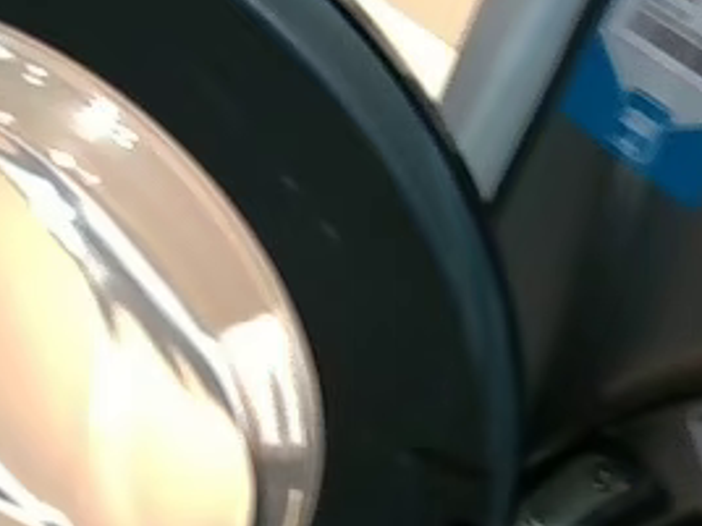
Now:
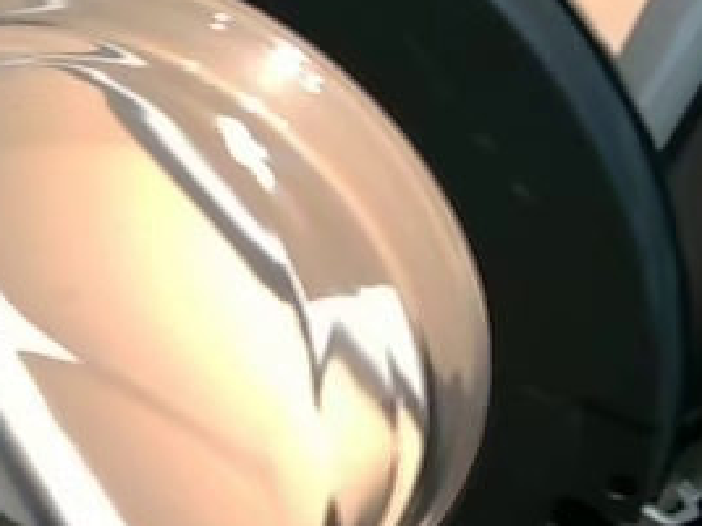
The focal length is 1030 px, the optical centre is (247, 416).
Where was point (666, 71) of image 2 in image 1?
[488, 107]
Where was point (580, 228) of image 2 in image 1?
[397, 269]
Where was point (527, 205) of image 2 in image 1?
[342, 246]
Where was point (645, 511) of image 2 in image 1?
out of view
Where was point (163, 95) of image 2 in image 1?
out of view
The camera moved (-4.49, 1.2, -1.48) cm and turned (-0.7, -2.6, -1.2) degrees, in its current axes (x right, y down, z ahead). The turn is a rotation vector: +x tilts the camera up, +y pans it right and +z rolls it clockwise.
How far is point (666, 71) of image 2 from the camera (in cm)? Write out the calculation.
In image 1: (488, 107)
Lens distortion: small
With the camera's turn undone = (488, 107) rotated by (0.7, 2.6, 1.2) degrees = (546, 95)
Shift in x = 546 - 666 = -120 px
Pixels from centre = 546 - 247 = 299 px
Depth = (focal length · move right - pixels from centre · move ahead) / shift = (1030 · (-4.49) - 299 · (-1.48)) / (-120) = (-4624.7 - (-442.52)) / (-120) = -4182.18 / (-120) = 34.9 cm
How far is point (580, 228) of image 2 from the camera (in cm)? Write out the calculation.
In image 1: (397, 269)
Lens distortion: small
With the camera's turn undone = (397, 269) rotated by (0.7, 2.6, 1.2) degrees = (449, 259)
Shift in x = 449 - 580 = -131 px
Pixels from centre = 449 - 247 = 202 px
Depth = (focal length · move right - pixels from centre · move ahead) / shift = (1030 · (-4.49) - 202 · (-1.48)) / (-131) = (-4624.7 - (-298.96)) / (-131) = -4325.74 / (-131) = 33.0 cm
